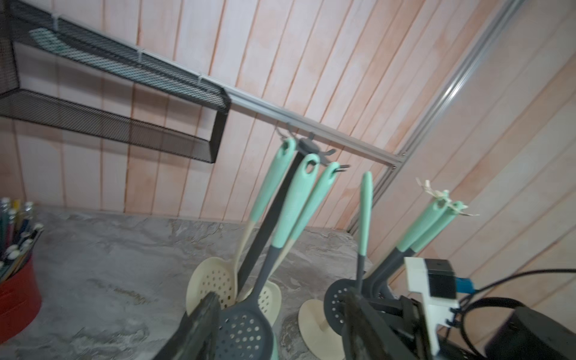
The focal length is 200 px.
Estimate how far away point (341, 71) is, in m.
0.575
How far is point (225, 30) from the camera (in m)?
0.436
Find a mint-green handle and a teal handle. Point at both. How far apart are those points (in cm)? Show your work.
Mint-green handle: at (302, 180), depth ≈ 20.2 cm
Teal handle: at (279, 166), depth ≈ 21.6 cm
Gap across the image ≈ 2.8 cm
Depth gap = 21.6 − 20.2 = 1.4 cm
Distance = √(gap across the image² + depth gap²) = √(2.8² + 1.4²) = 3.1 cm
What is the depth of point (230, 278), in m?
0.322
